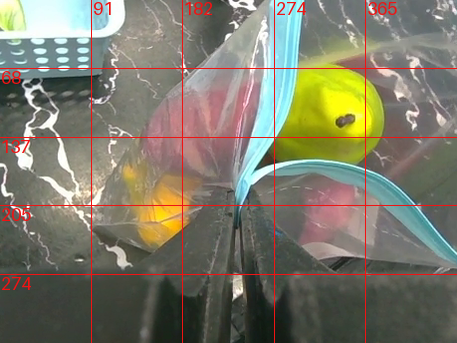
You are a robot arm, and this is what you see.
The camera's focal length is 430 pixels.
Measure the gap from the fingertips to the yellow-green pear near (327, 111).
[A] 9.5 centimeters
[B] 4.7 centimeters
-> A
